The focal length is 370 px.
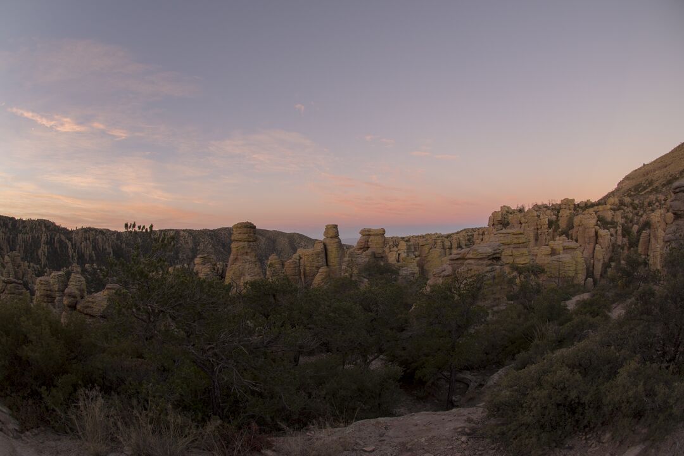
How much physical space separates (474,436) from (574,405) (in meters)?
1.90

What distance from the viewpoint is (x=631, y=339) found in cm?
710

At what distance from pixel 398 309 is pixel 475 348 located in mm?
5116

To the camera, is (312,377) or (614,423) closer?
(614,423)

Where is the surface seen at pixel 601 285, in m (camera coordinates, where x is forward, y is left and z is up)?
(25.36, -18.04, -3.98)

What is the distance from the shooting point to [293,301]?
1489cm

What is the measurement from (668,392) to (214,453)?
7.17m

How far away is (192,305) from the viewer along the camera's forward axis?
764 cm

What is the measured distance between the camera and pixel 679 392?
5.14 meters

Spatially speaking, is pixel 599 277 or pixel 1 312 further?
pixel 599 277

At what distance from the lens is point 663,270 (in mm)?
9906

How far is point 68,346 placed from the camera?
8.77m

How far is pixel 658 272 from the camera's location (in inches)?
409

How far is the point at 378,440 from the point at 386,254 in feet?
139

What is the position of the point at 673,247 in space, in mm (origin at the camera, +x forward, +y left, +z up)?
(8898, -8071, -470)

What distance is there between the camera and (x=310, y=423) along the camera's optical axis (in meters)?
9.20

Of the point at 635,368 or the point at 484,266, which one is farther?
the point at 484,266

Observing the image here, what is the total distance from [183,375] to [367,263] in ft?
122

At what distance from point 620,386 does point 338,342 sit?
34.0ft

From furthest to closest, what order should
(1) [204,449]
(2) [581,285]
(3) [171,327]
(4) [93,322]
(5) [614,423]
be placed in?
(2) [581,285] > (4) [93,322] > (3) [171,327] > (1) [204,449] > (5) [614,423]

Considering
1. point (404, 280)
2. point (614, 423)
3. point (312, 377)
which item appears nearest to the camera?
point (614, 423)

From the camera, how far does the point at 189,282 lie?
7.54 metres

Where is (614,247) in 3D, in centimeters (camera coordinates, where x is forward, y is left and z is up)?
(4759, -3542, -251)
